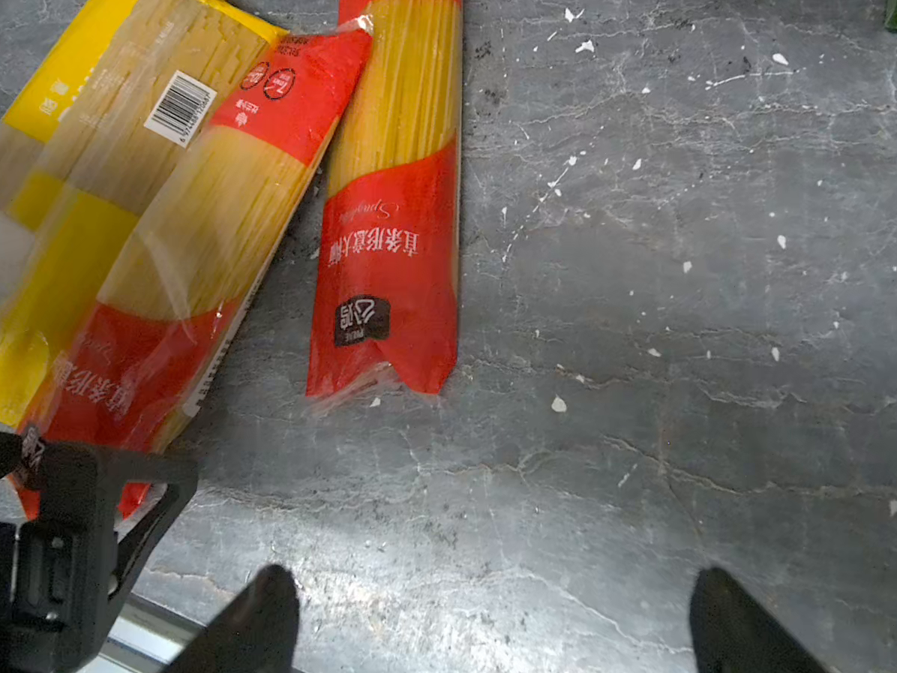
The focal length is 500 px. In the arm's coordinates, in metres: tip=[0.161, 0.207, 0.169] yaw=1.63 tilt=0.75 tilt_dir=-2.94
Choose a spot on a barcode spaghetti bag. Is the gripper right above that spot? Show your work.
Barcode spaghetti bag: at (385, 311)
Spot straight below the gripper: (544, 509)
Offset right in the picture ≈ -0.074 m
Offset up in the picture ≈ 0.086 m
Picture right, in the arm's axes = (cos(yaw), sin(yaw)) = (cos(1.63), sin(1.63)) = (-0.059, 0.998)
Picture up, in the arm's axes = (-sin(yaw), cos(yaw)) = (-0.998, -0.059)
Move = offset right × picture right + offset up × picture up = -0.074 × (-0.059, 0.998) + 0.086 × (-0.998, -0.059) = (-0.081, -0.079) m
New position = tip + move = (0.161, 0.207) + (-0.081, -0.079) = (0.080, 0.128) m
Distance to move = √((-0.081)² + (-0.079)²) = 0.113 m
Lined up (within 0.02 m)? 0.113 ≥ 0.02, so no
